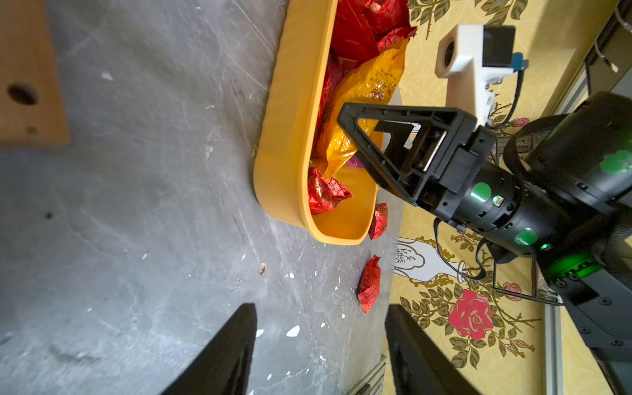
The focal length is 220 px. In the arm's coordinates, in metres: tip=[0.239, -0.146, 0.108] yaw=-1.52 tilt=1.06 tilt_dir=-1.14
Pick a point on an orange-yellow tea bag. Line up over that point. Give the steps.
Orange-yellow tea bag: pixel (362, 86)
Spot straight below the gripper: (184, 260)
Offset right in the image: about 0.099 m
Offset up in the image: about 0.116 m
Image right, in the arm's axes = (cos(yaw), sin(yaw)) = (cos(-1.52), sin(-1.52)) = (0.051, -0.999)
Image up, in the arm's axes = (-sin(yaw), cos(yaw)) = (0.999, 0.051)
Move = offset right * image right + offset up * image up = 0.099 * (0.051, -0.999) + 0.116 * (0.999, 0.051) = (0.121, -0.093) m
Target = tip + move = (0.239, -0.146) + (0.121, -0.093) = (0.360, -0.239) m
Length of the move = sqrt(0.121^2 + (-0.093)^2) = 0.153 m
Lined up to begin with (within 0.02 m)? 0.153 >= 0.02, so no
